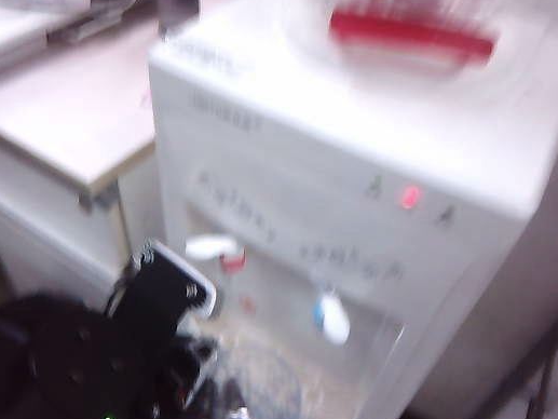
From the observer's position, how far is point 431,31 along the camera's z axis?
31.5 cm

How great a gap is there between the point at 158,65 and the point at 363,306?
0.259 metres

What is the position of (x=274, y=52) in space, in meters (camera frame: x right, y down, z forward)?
(-0.003, -0.124, 0.385)

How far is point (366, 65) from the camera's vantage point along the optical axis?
35.4 cm

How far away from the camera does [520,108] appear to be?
14.07 inches

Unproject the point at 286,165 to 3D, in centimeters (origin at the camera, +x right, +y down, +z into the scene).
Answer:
(0.6, -3.3, 36.4)

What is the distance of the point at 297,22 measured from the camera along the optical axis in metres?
0.387

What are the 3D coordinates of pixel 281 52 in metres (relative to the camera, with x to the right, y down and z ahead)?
(0.002, -0.124, 0.385)

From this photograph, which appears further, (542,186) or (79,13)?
(79,13)

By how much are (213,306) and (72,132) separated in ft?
1.281

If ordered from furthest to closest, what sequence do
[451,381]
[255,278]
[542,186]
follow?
[451,381], [255,278], [542,186]

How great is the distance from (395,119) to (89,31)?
0.609 m

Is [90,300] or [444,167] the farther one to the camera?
[90,300]

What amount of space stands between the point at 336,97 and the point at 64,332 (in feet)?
0.757

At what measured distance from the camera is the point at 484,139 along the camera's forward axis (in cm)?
32.9

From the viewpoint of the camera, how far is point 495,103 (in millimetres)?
358

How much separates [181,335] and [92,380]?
15.3cm

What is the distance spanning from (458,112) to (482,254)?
100 millimetres

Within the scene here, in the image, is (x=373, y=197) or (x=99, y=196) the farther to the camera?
(x=99, y=196)

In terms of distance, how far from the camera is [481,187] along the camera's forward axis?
30.0cm

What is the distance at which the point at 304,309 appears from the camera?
53.9cm

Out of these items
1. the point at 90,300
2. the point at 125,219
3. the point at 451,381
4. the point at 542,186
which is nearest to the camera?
the point at 542,186

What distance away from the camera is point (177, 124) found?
0.407 meters
